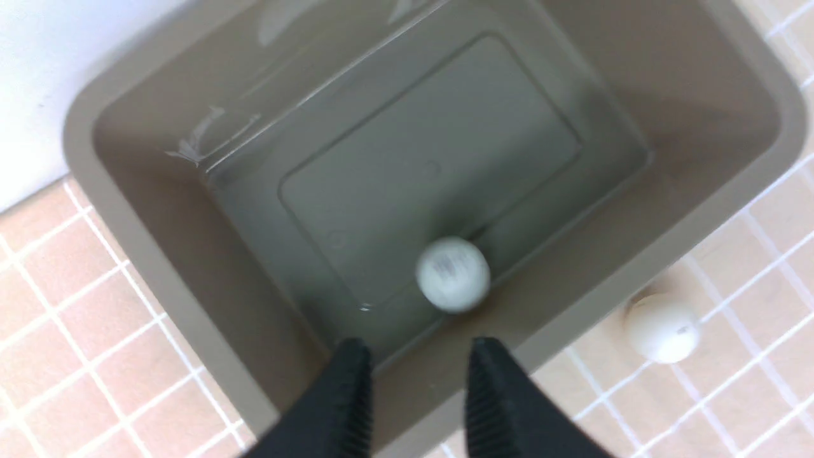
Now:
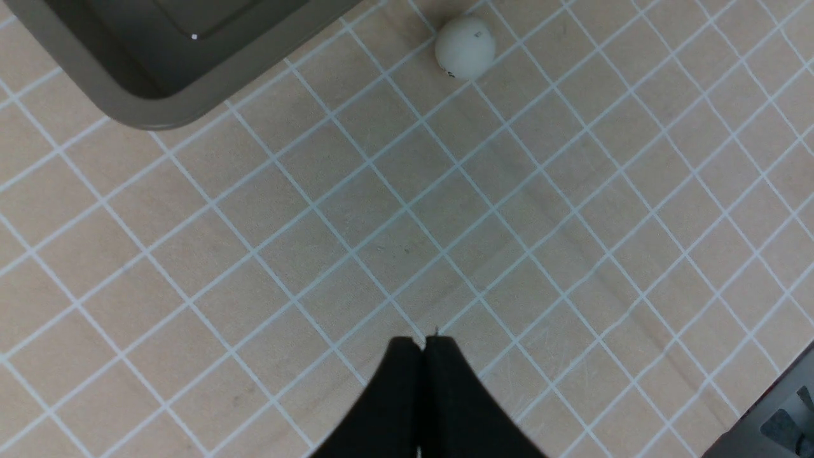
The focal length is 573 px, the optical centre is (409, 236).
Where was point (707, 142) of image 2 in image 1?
out of view
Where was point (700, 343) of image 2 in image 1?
out of view
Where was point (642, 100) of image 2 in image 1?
out of view
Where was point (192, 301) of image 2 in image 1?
out of view
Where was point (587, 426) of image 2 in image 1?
out of view
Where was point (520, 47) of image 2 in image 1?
[725, 309]
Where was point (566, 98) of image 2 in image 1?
[778, 371]
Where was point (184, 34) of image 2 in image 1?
[359, 305]
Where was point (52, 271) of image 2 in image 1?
out of view
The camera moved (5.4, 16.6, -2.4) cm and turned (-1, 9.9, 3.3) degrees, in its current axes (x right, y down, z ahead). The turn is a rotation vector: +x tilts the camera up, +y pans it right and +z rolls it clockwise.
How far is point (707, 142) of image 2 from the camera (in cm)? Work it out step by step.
Same point in image 1: out of view, so can't triangulate
Depth ≈ 44.0 cm
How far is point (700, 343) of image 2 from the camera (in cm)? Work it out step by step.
Same point in image 1: out of view, so can't triangulate
Depth ≈ 42.2 cm
